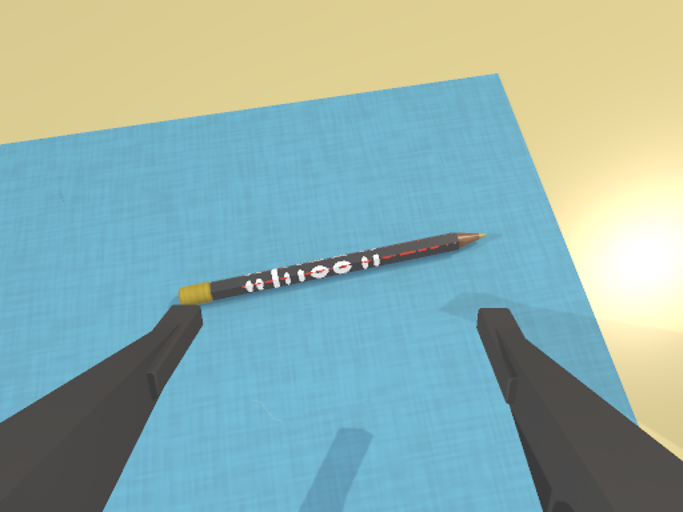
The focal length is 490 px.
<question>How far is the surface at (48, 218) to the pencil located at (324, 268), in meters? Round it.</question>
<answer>~0.14m</answer>
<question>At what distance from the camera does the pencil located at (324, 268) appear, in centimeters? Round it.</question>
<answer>I'd estimate 21cm.</answer>
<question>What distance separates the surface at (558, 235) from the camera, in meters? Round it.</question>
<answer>About 0.23m.</answer>
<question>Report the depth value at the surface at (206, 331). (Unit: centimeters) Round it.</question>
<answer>I'd say 21cm.</answer>
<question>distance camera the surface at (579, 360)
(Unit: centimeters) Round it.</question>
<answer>I'd estimate 20cm.</answer>
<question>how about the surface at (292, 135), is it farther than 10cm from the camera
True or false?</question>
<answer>True</answer>
